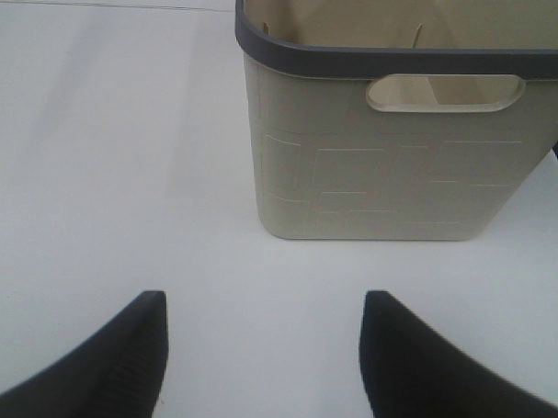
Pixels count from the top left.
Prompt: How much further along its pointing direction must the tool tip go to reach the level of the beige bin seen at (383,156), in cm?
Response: The gripper's remaining advance to be level with the beige bin seen at (383,156) is 17.1 cm.

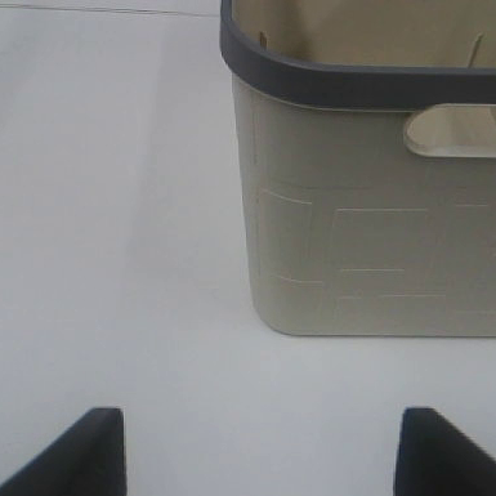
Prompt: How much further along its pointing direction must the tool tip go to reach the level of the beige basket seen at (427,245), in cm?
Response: The gripper's remaining advance to be level with the beige basket seen at (427,245) is 18.2 cm.

